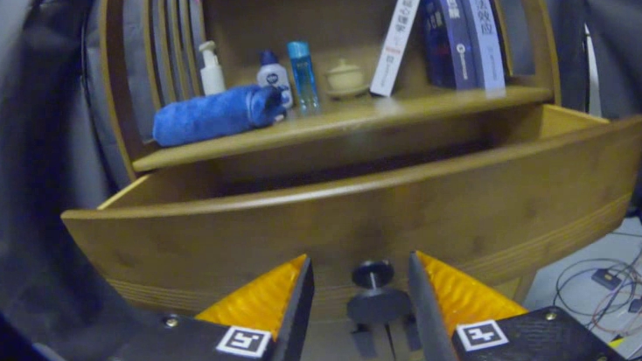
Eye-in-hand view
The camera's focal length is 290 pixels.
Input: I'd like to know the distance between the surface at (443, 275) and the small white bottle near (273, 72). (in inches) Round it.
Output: 21
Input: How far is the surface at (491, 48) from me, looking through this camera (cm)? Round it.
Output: 31
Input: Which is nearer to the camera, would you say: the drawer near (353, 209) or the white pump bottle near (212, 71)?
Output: drawer
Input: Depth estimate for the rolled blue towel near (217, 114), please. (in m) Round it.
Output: 0.33
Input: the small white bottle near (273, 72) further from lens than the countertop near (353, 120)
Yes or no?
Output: Yes.
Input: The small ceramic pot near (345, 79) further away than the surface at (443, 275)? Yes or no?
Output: Yes.
